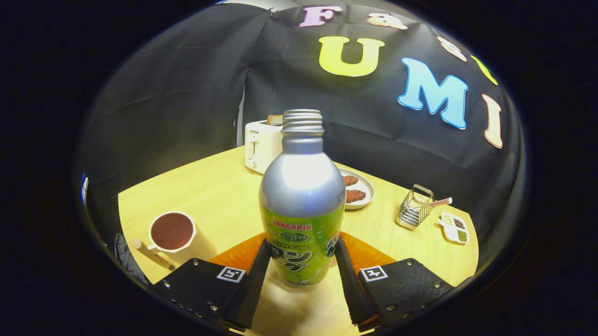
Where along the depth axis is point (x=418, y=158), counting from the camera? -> approximately 47.6 centimetres
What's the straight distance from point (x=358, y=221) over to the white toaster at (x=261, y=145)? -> approximately 34.6 centimetres
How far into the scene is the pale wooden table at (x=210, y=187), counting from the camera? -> approximately 39.4 centimetres
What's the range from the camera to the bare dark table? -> bare dark table not visible
